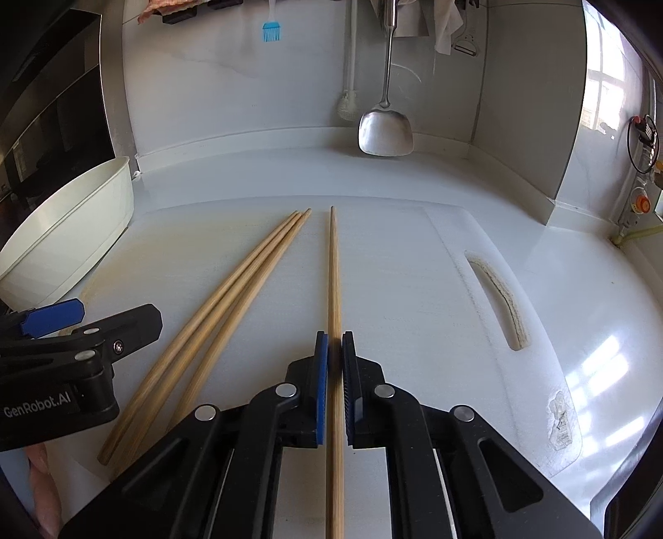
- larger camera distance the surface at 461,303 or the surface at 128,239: The surface at 128,239
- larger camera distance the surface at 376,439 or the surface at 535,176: The surface at 535,176
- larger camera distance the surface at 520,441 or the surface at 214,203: The surface at 214,203
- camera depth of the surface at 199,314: 13.7 centimeters
